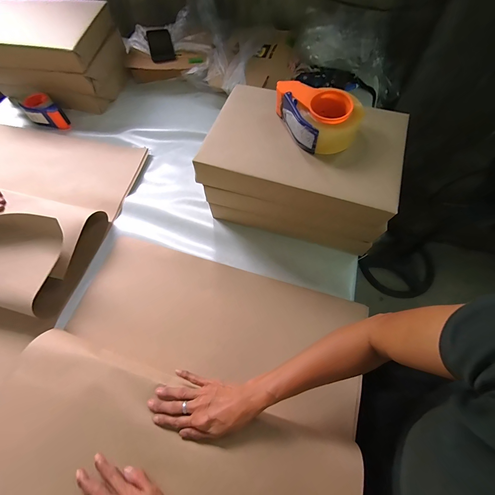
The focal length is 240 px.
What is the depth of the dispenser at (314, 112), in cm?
46.3
